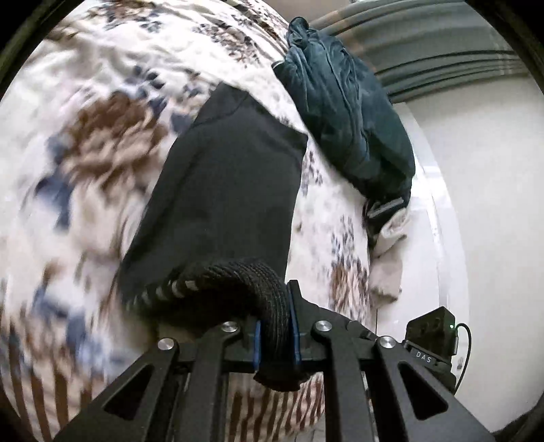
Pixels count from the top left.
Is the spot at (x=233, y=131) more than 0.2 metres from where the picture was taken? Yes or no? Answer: Yes
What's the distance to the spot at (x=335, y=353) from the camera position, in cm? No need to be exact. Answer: About 6 centimetres from the camera.
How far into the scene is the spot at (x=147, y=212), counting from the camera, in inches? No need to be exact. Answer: Close to 8 inches.
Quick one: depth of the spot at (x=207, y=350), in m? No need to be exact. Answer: 0.07 metres or so.
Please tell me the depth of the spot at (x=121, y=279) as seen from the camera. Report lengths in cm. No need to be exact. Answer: Roughly 17 centimetres from the viewpoint.
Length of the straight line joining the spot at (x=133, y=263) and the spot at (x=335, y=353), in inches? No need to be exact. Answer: I'd say 8 inches.
